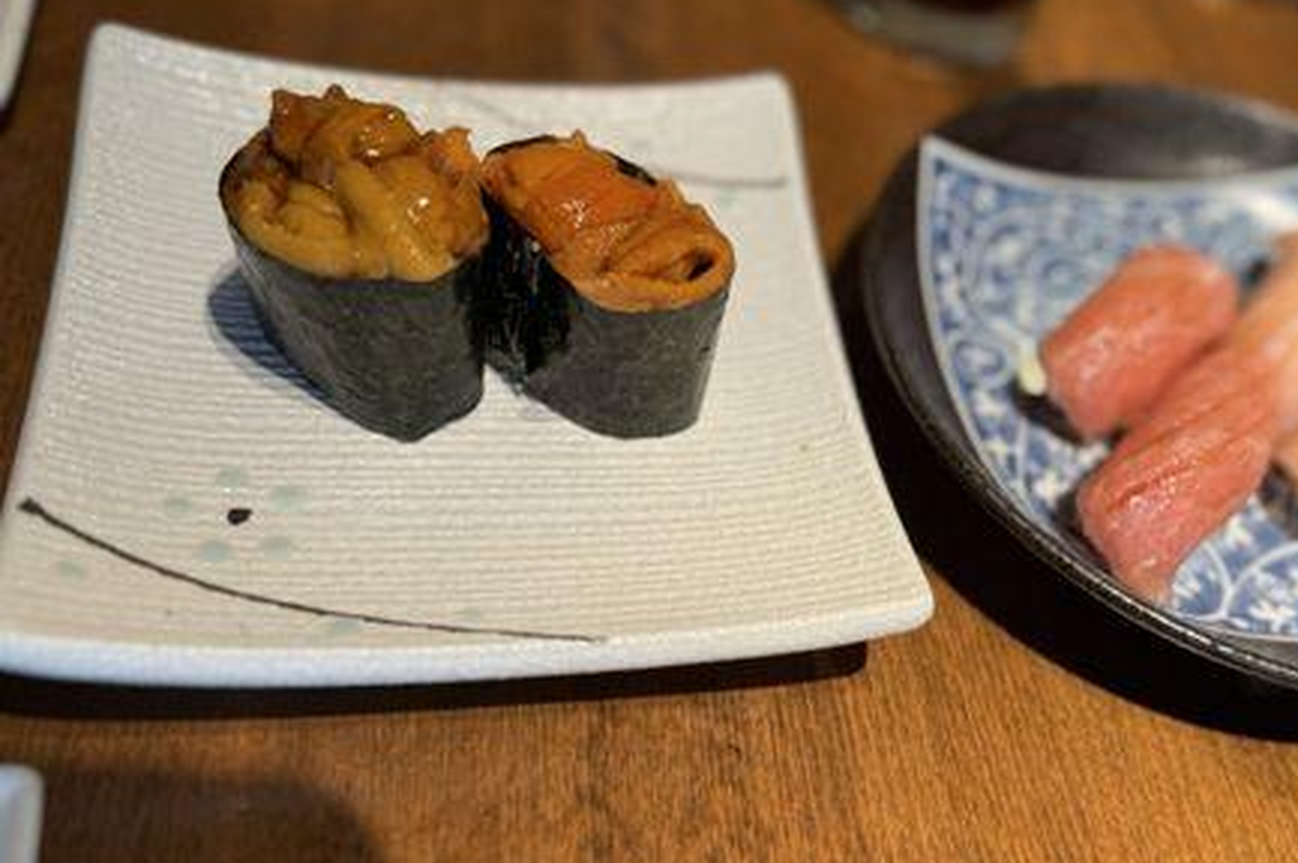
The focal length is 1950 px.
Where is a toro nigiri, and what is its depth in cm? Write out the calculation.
Location: (1182, 471)
Edge pixels: (1110, 570), (1260, 358)
Apparent span = √((1260 - 1110)² + (570 - 358)²) = 260 px
True span ≈ 5.1 cm
Depth = focal length × true span / apparent span = 1950 × 5.1 / 260 = 38.2 cm
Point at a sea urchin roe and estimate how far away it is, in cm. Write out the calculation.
Location: (358, 190)
Edge pixels: (232, 166), (487, 220)
Apparent span = √((487 - 232)² + (220 - 166)²) = 261 px
True span ≈ 4.5 cm
Depth = focal length × true span / apparent span = 1950 × 4.5 / 261 = 33.6 cm
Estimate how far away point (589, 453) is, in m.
0.36
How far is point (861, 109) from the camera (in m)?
0.48
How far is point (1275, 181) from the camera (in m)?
0.47
